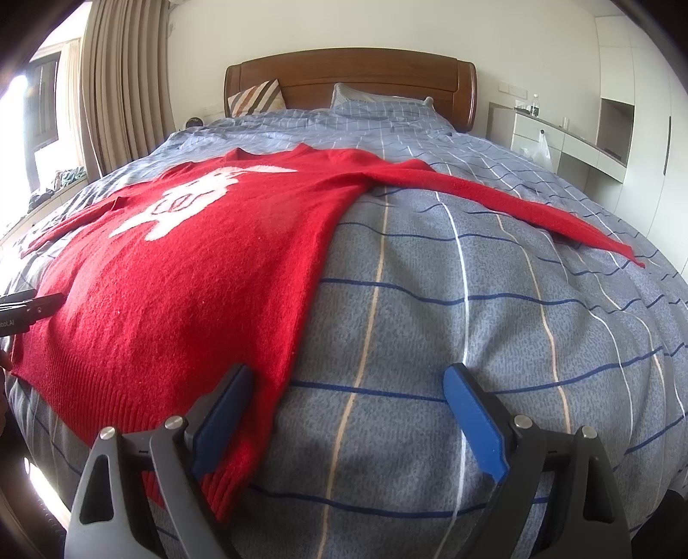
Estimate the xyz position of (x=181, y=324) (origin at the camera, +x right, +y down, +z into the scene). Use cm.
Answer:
(-7.8, 1.4, 10.7)

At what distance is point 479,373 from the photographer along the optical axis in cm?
9.1

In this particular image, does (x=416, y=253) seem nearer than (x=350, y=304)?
No

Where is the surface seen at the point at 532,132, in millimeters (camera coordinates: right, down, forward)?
(1128, -993, 1074)

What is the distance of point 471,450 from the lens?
7.5 centimetres

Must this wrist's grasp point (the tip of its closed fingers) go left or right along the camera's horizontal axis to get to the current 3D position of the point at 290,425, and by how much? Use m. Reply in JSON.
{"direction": "left", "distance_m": 0.022}

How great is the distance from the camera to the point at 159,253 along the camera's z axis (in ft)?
0.47

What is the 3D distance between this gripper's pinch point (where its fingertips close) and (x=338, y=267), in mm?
51

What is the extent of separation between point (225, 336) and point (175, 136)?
55.34 inches

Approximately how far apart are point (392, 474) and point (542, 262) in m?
0.15

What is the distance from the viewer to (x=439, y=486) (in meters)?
0.07

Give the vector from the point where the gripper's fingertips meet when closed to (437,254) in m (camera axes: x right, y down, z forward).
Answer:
(0.050, -0.060, 0.013)

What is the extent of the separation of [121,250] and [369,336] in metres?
0.20

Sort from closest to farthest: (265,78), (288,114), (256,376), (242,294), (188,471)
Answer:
1. (188,471)
2. (256,376)
3. (242,294)
4. (288,114)
5. (265,78)

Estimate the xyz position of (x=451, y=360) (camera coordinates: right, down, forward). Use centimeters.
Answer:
(4.1, 2.6, 9.7)

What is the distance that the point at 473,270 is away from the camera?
0.13m

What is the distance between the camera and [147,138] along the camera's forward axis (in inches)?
57.34

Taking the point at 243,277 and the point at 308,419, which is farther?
the point at 243,277

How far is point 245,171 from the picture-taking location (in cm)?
29.8

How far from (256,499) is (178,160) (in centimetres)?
72.3

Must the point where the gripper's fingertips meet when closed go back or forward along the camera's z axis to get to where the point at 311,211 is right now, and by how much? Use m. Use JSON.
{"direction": "forward", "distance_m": 0.039}

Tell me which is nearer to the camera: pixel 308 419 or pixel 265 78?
pixel 308 419

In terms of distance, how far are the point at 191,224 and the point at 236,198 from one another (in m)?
0.05

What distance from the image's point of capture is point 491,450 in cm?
6.1

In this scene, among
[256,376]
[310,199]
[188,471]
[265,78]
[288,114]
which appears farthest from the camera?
[265,78]

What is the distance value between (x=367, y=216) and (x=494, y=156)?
19.43 inches

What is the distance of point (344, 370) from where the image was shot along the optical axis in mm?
99
